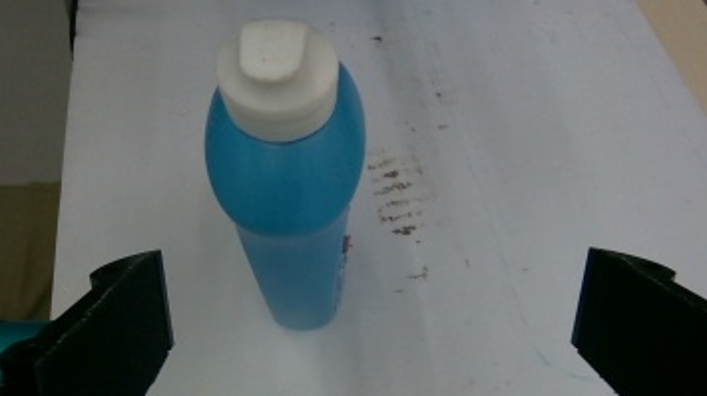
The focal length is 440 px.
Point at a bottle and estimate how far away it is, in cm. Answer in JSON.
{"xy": [285, 136], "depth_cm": 11.7}
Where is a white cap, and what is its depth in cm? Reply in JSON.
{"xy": [279, 62], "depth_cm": 10.1}
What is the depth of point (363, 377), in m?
0.265
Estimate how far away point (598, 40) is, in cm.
37.6
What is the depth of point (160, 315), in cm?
9.3
